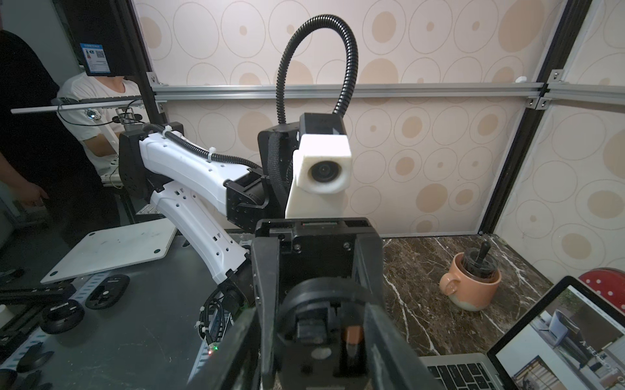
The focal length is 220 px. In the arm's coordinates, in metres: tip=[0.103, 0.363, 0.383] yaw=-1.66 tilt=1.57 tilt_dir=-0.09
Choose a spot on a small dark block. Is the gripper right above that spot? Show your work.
Small dark block: at (309, 329)
Where the gripper would land: (312, 332)
Gap right in the image ≈ -0.001 m
Gap up in the image ≈ 0.001 m
Image right, in the arm's axes = (cos(yaw), sin(yaw)) = (cos(-1.66), sin(-1.66)) = (-0.089, -0.996)
Image up, in the arm's axes = (-sin(yaw), cos(yaw)) = (0.996, -0.089)
Move = gap right × image right + gap up × image up = -0.001 × (-0.089, -0.996) + 0.001 × (0.996, -0.089) = (0.001, 0.001) m
Goal = tip + move = (0.103, 0.363) + (0.001, 0.001) = (0.104, 0.364) m
Distance to move = √(0.001² + 0.001²) = 0.001 m
Lined up (within 0.02 m)? 0.001 < 0.02, so yes
